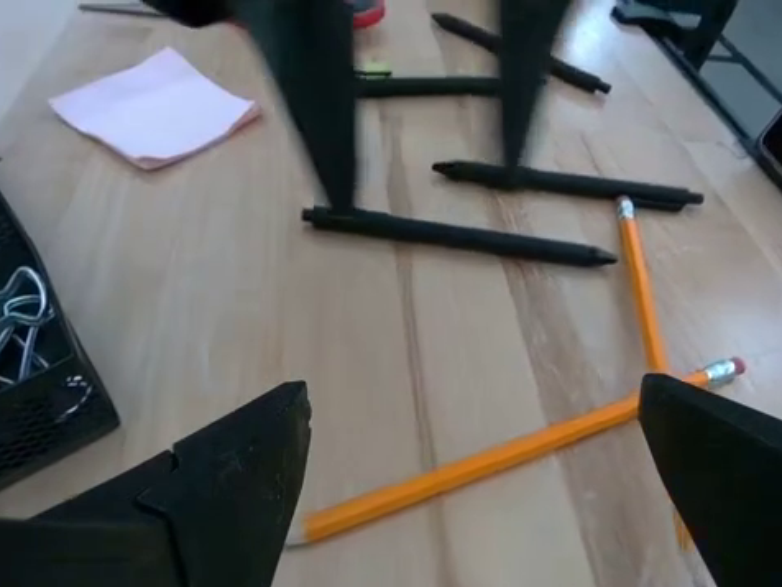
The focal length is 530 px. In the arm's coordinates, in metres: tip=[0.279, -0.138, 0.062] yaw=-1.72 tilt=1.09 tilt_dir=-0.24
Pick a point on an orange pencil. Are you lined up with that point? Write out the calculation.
Orange pencil: pixel (388, 500)
Where the gripper would land, going straight down: (415, 518)
Offset right in the image ≈ -0.009 m
Offset up in the image ≈ 0.004 m
Image right, in the arm's axes = (cos(yaw), sin(yaw)) = (cos(-1.72), sin(-1.72)) = (-0.149, -0.989)
Image up, in the arm's axes = (-sin(yaw), cos(yaw)) = (0.989, -0.149)
Move = offset right × image right + offset up × image up = -0.009 × (-0.149, -0.989) + 0.004 × (0.989, -0.149) = (0.005, 0.008) m
New position = tip + move = (0.279, -0.138) + (0.005, 0.008) = (0.284, -0.130) m
Distance to move = √(0.005² + 0.008²) = 0.009 m
Lined up (within 0.02 m)? 0.009 < 0.02, so yes
